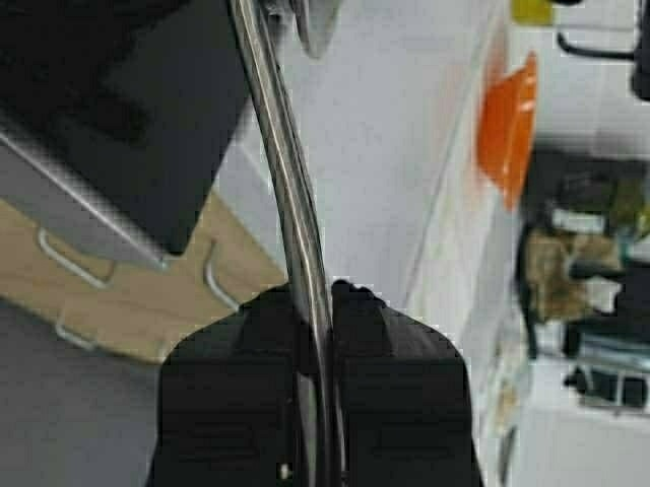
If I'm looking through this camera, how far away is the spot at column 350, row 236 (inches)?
17.3 in.

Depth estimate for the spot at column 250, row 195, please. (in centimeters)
32.9 cm.

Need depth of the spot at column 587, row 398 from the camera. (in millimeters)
1911 mm.

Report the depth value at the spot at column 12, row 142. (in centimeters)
18.5 cm.

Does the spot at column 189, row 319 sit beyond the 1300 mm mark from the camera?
Nope.

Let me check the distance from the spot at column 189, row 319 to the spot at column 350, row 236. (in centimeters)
43.7 cm.

